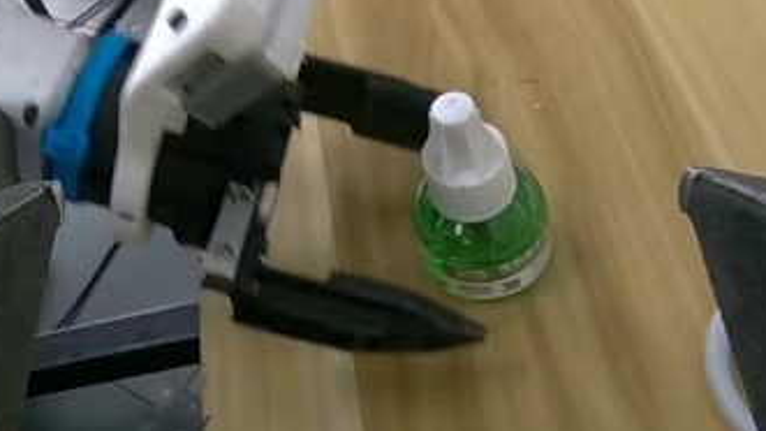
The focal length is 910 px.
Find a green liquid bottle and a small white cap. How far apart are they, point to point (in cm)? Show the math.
Green liquid bottle: pixel (480, 205), depth ≈ 27.7 cm
Small white cap: pixel (466, 156), depth ≈ 26.9 cm
Difference across the image ≈ 1.6 cm
Depth difference = 27.7 − 26.9 = 0.8 cm
Distance = √(difference across the image² + depth difference²) = √(1.6² + 0.8²) = 1.8 cm
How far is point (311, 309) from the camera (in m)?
0.277
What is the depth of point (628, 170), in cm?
33.0
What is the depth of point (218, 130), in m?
0.264
